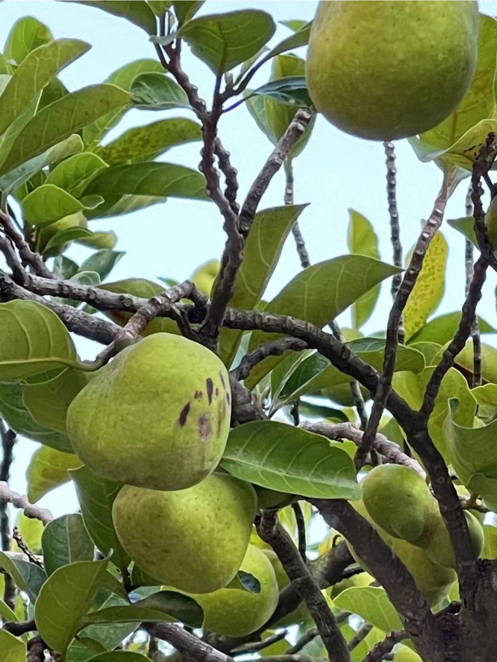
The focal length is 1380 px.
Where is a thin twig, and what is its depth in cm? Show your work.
Location: (396, 321)
Opposite edges: (356, 466), (444, 176)
Span in the image = √((444 - 356)² + (466 - 176)²) = 303 px
Physical span ≈ 18.0 cm
Distance = focal length × physical span / span in the image = 1380 × 18.0 / 303 = 82.0 cm
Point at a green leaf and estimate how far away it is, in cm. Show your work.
Location: (258, 267)
Opposite edges: (220, 358), (281, 207)
Span in the image = √((281 - 220)² + (358 - 207)²) = 163 px
Physical span ≈ 10.1 cm
Distance = focal length × physical span / span in the image = 1380 × 10.1 / 163 = 85.5 cm
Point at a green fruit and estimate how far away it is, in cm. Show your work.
Location: (154, 415)
Opposite edges: (81, 459), (225, 371)
Span in the image = √((225 - 81)² + (459 - 371)²) = 169 px
Physical span ≈ 8.3 cm
Distance = focal length × physical span / span in the image = 1380 × 8.3 / 169 = 67.8 cm
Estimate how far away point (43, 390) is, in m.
0.791
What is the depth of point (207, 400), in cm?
68.6
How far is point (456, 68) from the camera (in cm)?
66.5
